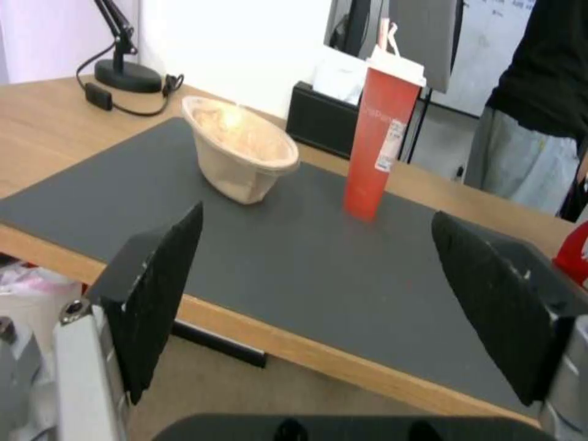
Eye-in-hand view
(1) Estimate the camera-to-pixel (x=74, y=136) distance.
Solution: around 43.7 cm
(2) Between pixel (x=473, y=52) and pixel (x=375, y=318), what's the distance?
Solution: around 317.1 cm
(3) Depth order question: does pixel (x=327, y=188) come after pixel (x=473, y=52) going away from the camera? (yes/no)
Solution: no
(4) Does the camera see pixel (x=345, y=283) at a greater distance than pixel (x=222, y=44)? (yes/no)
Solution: no
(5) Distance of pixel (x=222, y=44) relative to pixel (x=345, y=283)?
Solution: around 72.2 cm
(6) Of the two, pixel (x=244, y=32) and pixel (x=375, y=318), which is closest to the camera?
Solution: pixel (x=375, y=318)
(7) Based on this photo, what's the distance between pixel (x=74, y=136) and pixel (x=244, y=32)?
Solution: around 53.3 cm
